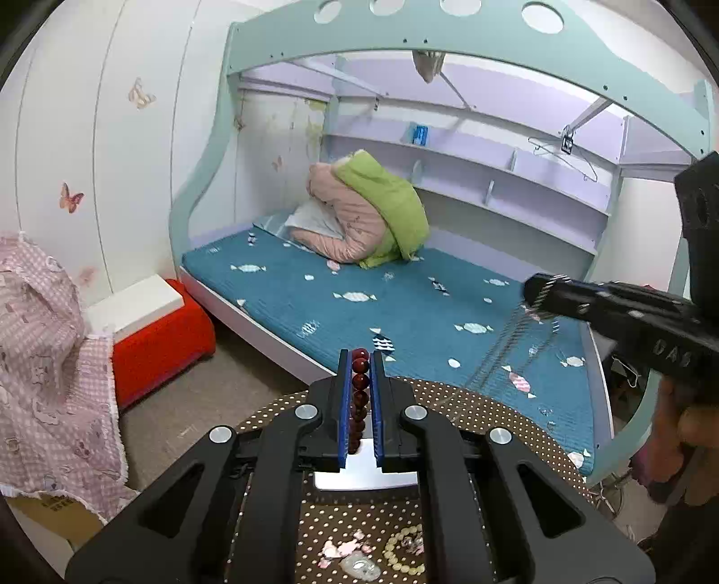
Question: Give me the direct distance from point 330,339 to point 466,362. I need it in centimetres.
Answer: 46.9 centimetres.

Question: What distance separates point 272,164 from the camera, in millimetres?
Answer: 1505 millimetres.

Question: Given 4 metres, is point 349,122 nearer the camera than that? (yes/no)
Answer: Yes.

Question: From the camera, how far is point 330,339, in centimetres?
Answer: 89.5 centimetres.

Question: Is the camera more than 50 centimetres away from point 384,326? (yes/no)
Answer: Yes.

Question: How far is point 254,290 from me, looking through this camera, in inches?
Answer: 42.0 inches.

